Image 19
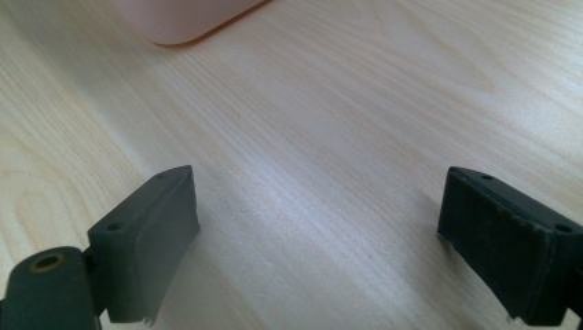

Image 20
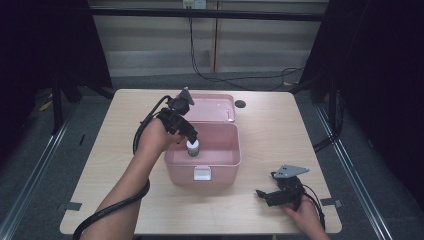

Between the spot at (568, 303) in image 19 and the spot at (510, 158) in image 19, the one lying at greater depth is the spot at (510, 158) in image 19.
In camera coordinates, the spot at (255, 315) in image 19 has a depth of 5 inches.
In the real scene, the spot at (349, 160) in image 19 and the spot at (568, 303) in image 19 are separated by 4 inches, point to point.
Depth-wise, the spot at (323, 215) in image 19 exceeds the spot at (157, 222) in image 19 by 2 inches.
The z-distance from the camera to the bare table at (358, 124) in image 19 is 6 inches.
